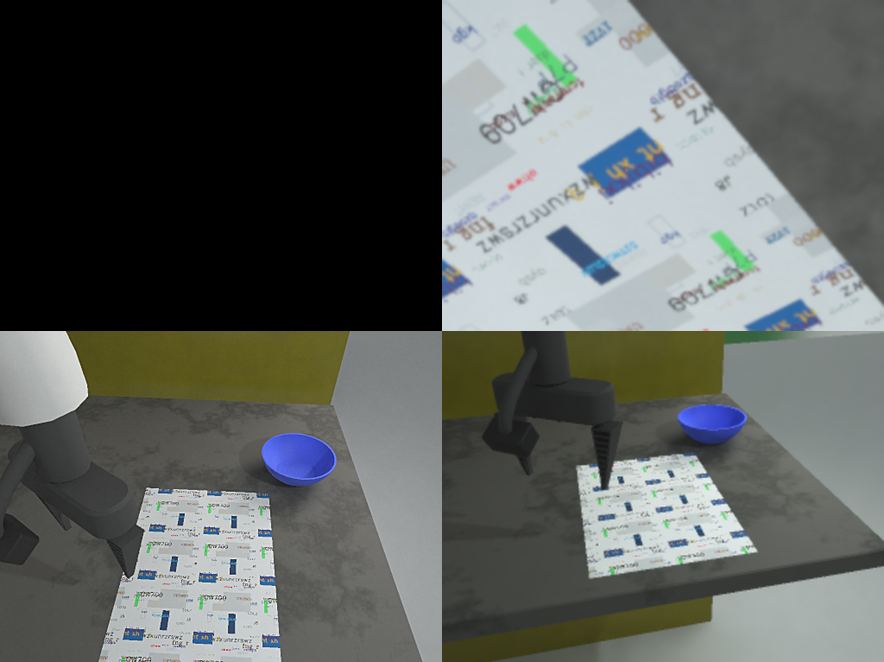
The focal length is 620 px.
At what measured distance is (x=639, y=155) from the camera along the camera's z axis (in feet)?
0.609

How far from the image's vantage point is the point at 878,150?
0.175 metres

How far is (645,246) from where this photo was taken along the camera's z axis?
0.206m

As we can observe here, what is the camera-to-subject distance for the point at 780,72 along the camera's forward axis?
6.47 inches

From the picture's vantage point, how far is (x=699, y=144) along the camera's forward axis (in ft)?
0.593

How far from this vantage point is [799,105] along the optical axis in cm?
16.9

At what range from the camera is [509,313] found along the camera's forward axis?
230mm

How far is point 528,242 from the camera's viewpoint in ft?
0.689
